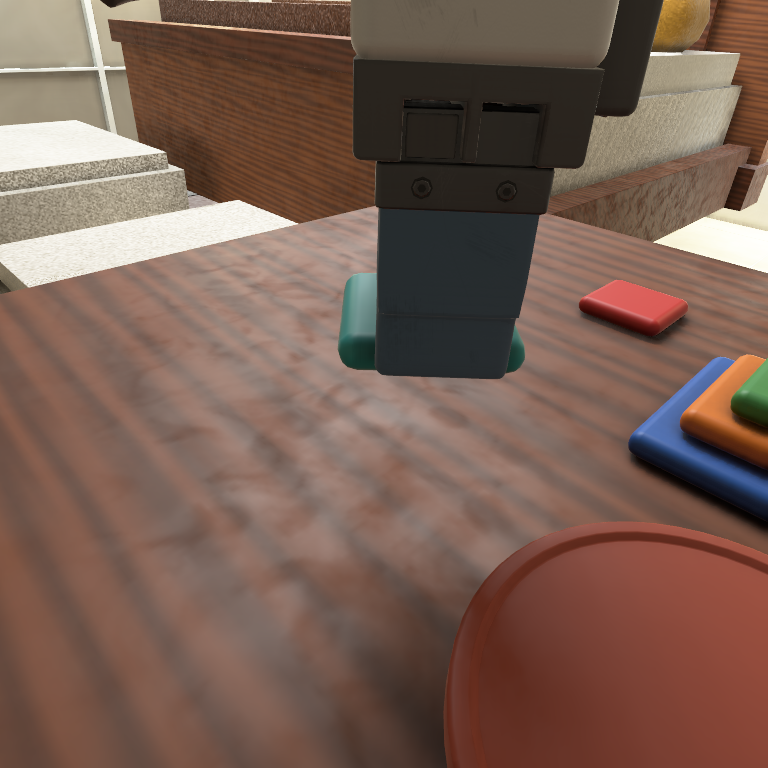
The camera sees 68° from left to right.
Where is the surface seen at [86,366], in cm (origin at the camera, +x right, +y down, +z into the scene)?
(-17.3, -1.0, 33.2)

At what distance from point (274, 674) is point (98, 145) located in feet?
8.095

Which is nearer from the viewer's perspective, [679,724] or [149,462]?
[679,724]

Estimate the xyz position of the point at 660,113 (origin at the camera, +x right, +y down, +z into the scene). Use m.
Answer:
(0.973, -0.952, 2.015)

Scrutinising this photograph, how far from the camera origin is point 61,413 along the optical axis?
293 mm

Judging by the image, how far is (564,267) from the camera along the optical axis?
1.628ft

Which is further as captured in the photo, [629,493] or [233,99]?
[233,99]

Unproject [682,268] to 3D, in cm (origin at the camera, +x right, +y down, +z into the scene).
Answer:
(26.4, -10.2, 50.5)

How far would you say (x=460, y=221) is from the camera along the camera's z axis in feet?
0.459

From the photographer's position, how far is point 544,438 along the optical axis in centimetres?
29.1

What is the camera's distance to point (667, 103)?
202.1 centimetres

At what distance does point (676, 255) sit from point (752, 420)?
12.81 inches

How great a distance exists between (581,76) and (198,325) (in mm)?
310

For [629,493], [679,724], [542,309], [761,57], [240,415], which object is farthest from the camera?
[761,57]

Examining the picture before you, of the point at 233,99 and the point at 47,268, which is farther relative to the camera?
the point at 233,99

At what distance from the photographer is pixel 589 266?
501 mm

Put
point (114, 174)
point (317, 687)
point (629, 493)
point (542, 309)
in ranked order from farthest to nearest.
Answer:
1. point (114, 174)
2. point (542, 309)
3. point (629, 493)
4. point (317, 687)

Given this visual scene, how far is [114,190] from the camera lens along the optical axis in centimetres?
201.4

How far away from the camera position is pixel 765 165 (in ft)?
8.374

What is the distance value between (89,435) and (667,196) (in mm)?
2239

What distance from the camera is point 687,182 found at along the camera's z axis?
214.4cm

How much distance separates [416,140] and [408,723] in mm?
162

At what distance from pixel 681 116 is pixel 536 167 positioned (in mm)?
2484
